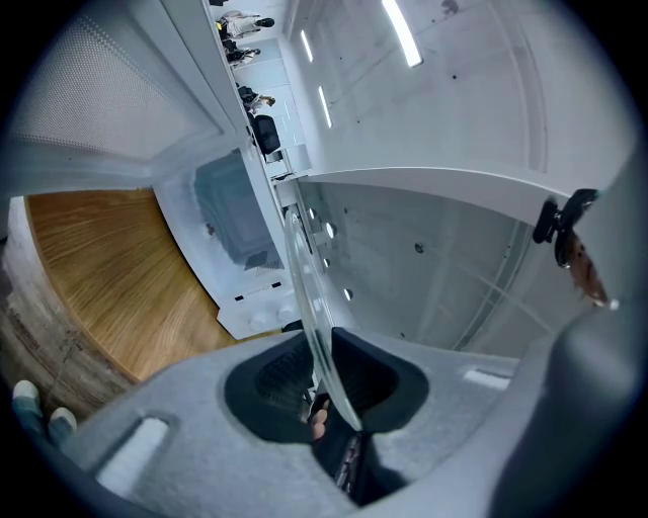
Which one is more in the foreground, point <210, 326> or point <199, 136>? point <199, 136>
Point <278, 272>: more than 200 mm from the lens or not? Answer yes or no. yes
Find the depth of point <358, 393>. ~80 mm
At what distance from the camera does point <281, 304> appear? ~351 mm
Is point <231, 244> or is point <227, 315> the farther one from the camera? point <231, 244>
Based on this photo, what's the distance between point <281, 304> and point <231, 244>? ~305 mm
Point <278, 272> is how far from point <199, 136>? ~304 mm
